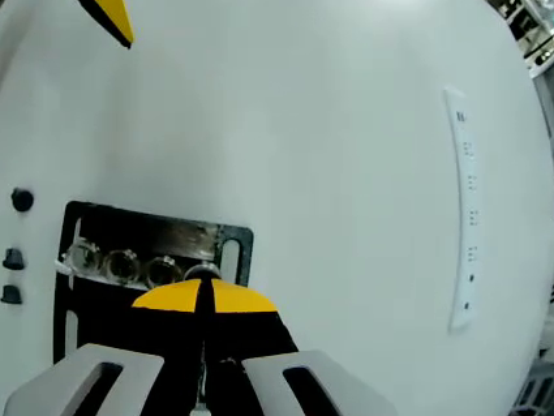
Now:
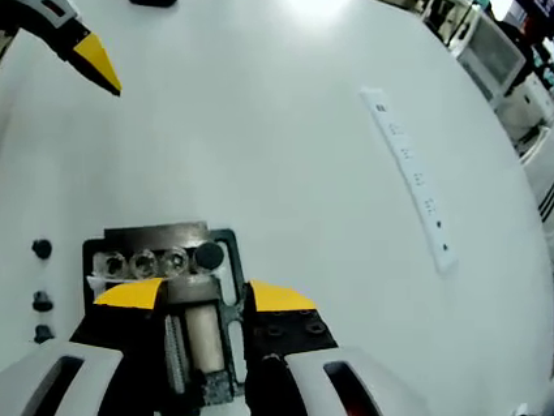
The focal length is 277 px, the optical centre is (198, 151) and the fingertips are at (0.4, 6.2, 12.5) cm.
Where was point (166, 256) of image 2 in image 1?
[153, 261]
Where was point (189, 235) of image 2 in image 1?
[190, 240]
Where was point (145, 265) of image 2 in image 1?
[122, 268]
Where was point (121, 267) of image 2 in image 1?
[95, 263]
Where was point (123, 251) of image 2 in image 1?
[101, 243]
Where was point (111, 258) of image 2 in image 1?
[87, 247]
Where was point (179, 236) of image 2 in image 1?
[175, 239]
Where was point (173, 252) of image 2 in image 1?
[163, 259]
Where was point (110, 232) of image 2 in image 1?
[90, 212]
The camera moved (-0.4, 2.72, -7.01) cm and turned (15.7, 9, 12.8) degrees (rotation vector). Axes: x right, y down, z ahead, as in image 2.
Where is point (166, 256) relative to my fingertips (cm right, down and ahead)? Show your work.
Same point in image 1: (153, 261)
Lens distortion: small
Corrected for the turn = (153, 261) rotated by (-15.7, -9, -12.8) degrees = (136, 383)
Shift in y = 383 - 256 = 127 px
Pixels from centre = 383 - 151 = 232 px
Depth = (focal length * move down - pixels from centre * move ahead) / shift = (277 * 2.72 - 232 * (-7.01)) / 127 = (753.44 - (-1626.32)) / 127 = 2379.76 / 127 = 18.7 cm
Right of the camera: about -2.3 cm
Down from the camera: about 7.4 cm
From the fingertips = (right, down, depth) - fingertips = (-2.3, 7.4, 18.7) - (0.4, 6.2, 12.5) = (-2.7, 1.2, 6.2) cm
Would closing now pinch that exact spot? no
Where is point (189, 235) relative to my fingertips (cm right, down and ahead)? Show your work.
Same point in image 1: (190, 240)
Lens distortion: small
Corrected for the turn = (190, 240) rotated by (-15.7, -9, -12.8) degrees = (174, 340)
Shift in y = 340 - 235 = 105 px
Pixels from centre = 340 - 151 = 189 px
Depth = (focal length * move down - pixels from centre * move ahead) / shift = (277 * 2.72 - 189 * (-7.01)) / 105 = (753.44 - (-1324.89)) / 105 = 2078.33 / 105 = 19.8 cm
Right of the camera = (x - centre x) * depth / focal length = (189 - 198) * 19.8 / 277 = -0.6 cm
Down from the camera = (y - centre y) * depth / focal length = (235 - 151) * 19.8 / 277 = 6.0 cm
From the fingertips = (right, down, depth) - fingertips = (-0.6, 6.0, 19.8) - (0.4, 6.2, 12.5) = (-1.0, -0.2, 7.3) cm
Would closing now pinch that exact spot? no
